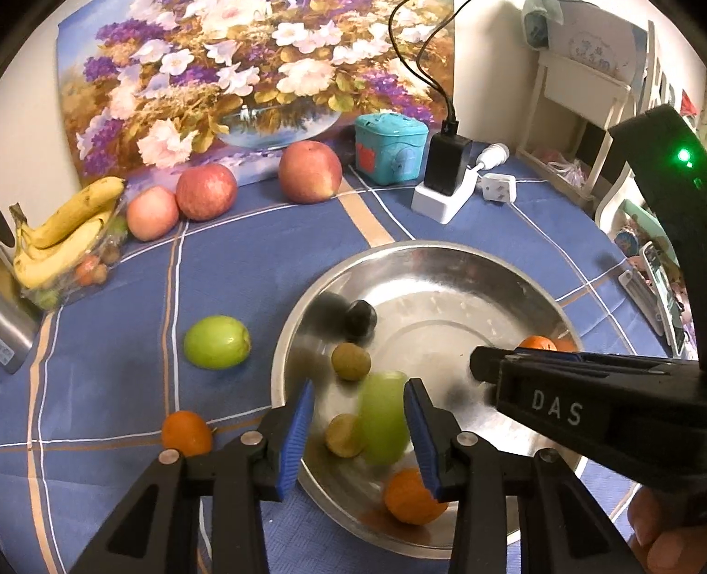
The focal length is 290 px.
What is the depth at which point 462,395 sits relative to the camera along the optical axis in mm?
181

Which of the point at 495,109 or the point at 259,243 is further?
the point at 495,109

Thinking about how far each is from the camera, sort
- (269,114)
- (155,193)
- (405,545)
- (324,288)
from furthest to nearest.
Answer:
1. (269,114)
2. (155,193)
3. (324,288)
4. (405,545)

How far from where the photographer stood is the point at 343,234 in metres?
0.28

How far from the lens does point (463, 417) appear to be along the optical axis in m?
0.17

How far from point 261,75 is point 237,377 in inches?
13.73

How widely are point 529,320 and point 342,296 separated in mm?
161

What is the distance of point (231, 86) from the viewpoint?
0.27 metres

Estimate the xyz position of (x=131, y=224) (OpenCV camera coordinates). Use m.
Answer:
(-0.264, -0.081, 0.257)

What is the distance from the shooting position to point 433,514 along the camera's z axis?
0.11m

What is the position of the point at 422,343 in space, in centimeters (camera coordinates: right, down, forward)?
(5.2, 4.3, 20.7)

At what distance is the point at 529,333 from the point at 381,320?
13.0cm

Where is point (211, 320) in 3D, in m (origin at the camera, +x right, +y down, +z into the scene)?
(-0.099, 0.022, 0.178)

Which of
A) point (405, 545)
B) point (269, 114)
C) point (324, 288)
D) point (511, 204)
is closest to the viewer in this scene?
point (405, 545)

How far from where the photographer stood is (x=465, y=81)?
40.4cm

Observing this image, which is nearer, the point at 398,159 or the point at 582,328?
the point at 582,328

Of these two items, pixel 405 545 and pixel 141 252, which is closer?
pixel 405 545

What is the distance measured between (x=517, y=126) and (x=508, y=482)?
0.70m

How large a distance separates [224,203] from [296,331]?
209 mm

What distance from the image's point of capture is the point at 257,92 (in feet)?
0.94

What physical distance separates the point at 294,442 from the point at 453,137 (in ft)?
0.98

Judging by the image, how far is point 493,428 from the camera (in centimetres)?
16.3

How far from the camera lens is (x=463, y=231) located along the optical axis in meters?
0.30
